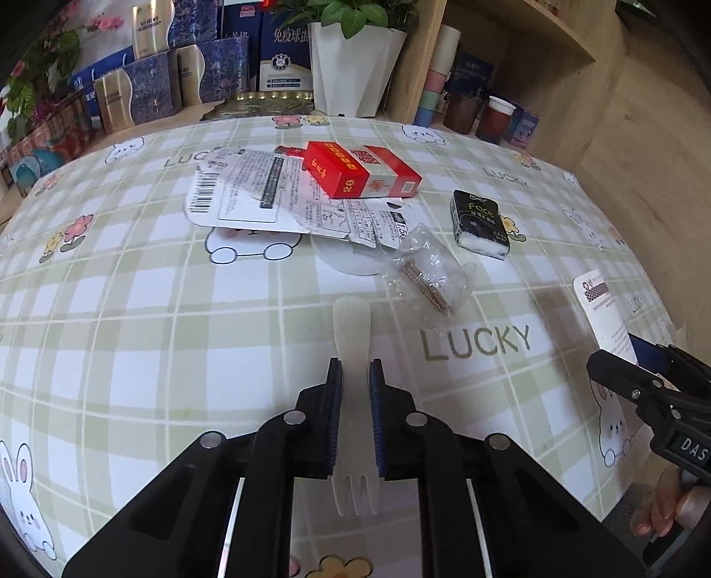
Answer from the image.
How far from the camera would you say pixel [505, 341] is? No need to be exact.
16 cm
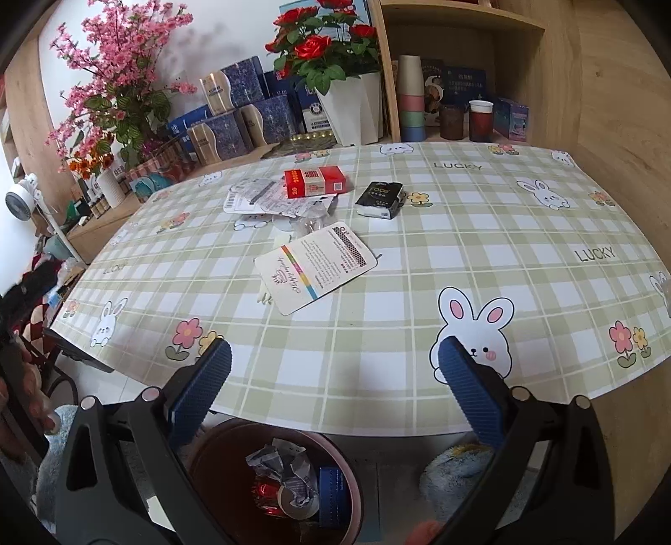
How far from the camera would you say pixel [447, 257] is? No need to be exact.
25 cm
